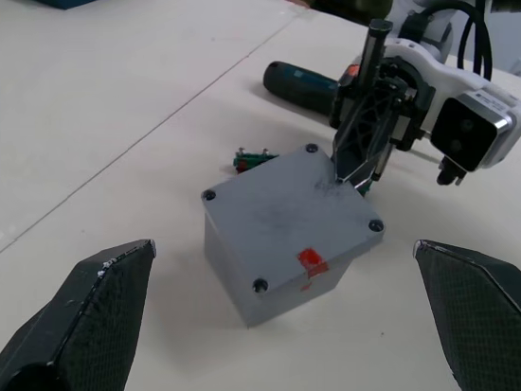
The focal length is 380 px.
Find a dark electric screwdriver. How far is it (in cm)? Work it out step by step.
Position in the image: (301, 84)
Endpoints: (293, 103), (307, 69)
Span in pixels = sqrt((307 - 293)**2 + (103 - 69)**2) = 37 px
Physical span ~ 3.9 cm
Distance from the camera = focal length * physical span / span in pixels = 380 * 3.9 / 37 = 40.1 cm
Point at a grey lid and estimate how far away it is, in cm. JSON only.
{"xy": [289, 201], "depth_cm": 21.8}
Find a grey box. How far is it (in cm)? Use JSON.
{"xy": [307, 282], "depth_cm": 20.5}
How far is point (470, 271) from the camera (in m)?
0.077
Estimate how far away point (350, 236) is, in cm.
20.6
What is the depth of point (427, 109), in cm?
24.5
